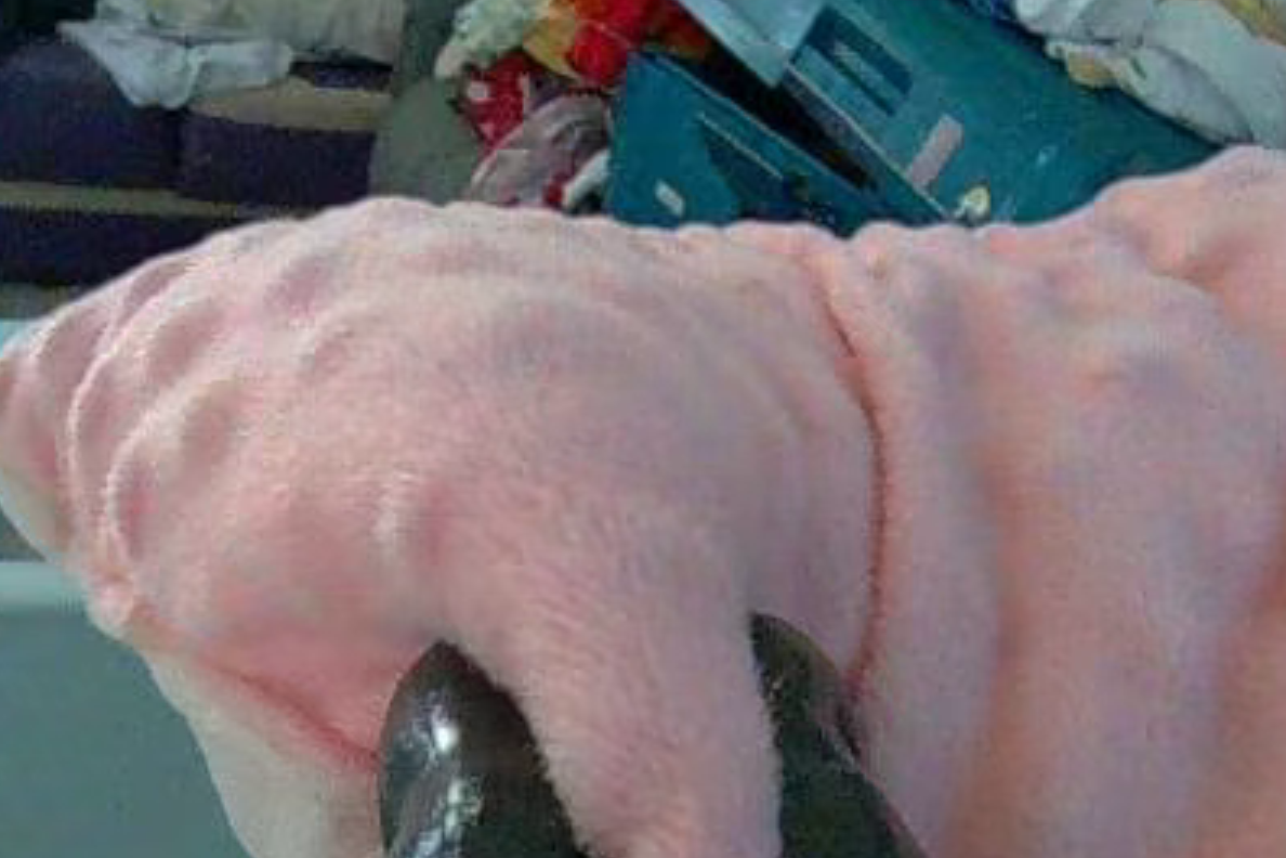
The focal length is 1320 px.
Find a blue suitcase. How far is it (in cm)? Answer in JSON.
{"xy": [946, 105], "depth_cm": 82.5}
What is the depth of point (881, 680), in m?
0.102
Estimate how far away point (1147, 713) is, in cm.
10.1
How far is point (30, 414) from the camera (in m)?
0.160
